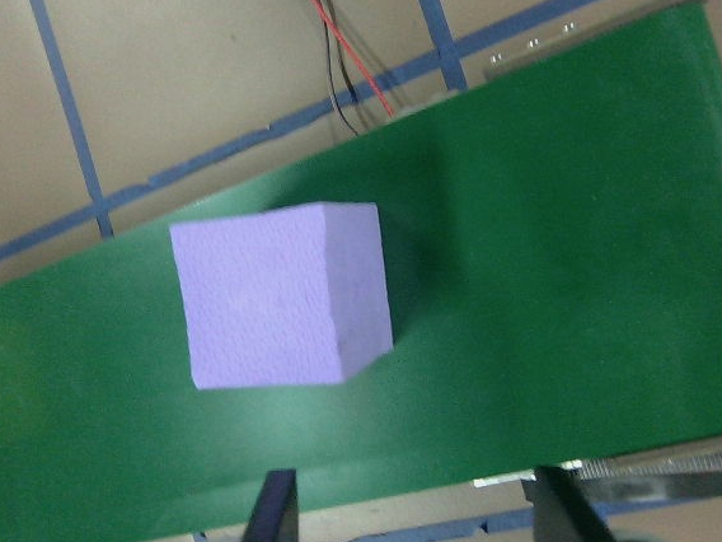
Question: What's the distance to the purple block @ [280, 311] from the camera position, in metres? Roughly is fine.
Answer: 0.21

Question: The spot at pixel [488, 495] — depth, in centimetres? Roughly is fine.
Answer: 31

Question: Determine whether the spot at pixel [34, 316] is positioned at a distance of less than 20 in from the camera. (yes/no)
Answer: Yes.

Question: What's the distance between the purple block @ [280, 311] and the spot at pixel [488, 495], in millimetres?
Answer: 171

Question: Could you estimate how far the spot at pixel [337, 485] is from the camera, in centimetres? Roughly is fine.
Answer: 26

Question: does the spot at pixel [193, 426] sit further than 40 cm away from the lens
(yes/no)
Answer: No.

